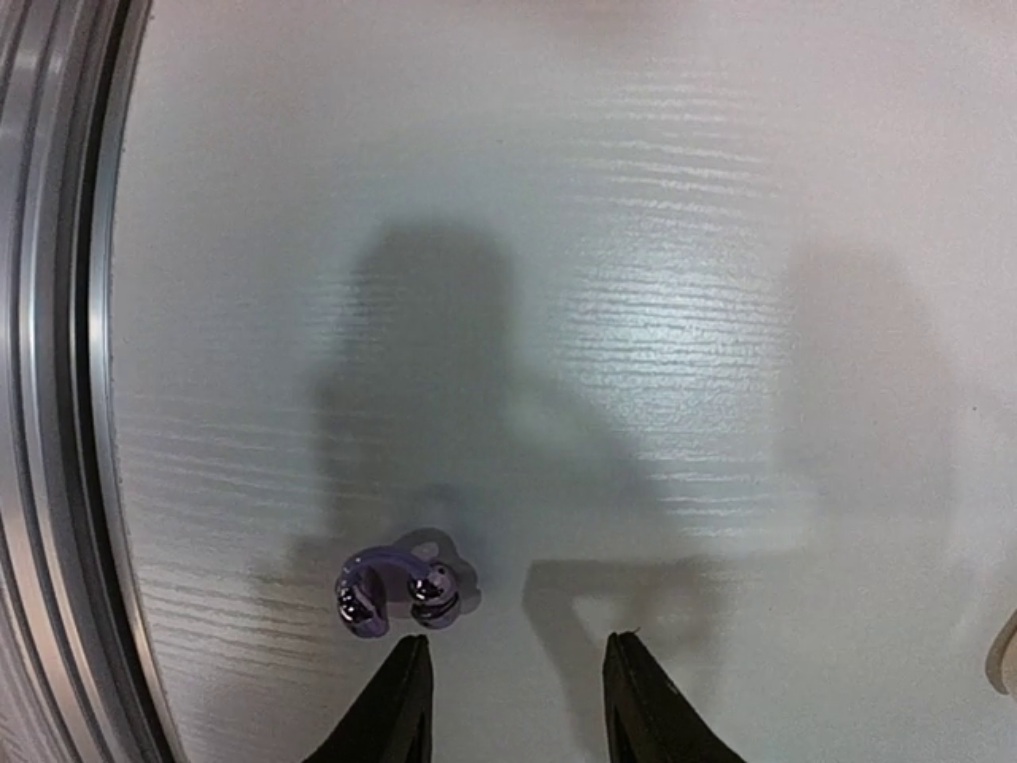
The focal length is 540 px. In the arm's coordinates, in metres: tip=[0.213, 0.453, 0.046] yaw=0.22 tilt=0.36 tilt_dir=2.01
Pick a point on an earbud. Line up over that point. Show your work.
Earbud: pixel (433, 584)
Going straight down, the gripper lands at: (528, 579)
Offset right in the picture ≈ -0.022 m
Offset up in the picture ≈ 0.003 m
Picture right, in the arm's axes = (cos(yaw), sin(yaw)) = (cos(0.22), sin(0.22)) = (0.976, 0.218)
Picture up, in the arm's axes = (-sin(yaw), cos(yaw)) = (-0.218, 0.976)
Move = offset right × picture right + offset up × picture up = -0.022 × (0.976, 0.218) + 0.003 × (-0.218, 0.976) = (-0.022, -0.002) m
Goal = tip + move = (0.213, 0.453) + (-0.022, -0.002) = (0.191, 0.451) m
Distance to move = √((-0.022)² + (-0.002)²) = 0.022 m
Lined up to begin with (within 0.02 m)? 0.022 ≥ 0.02, so no
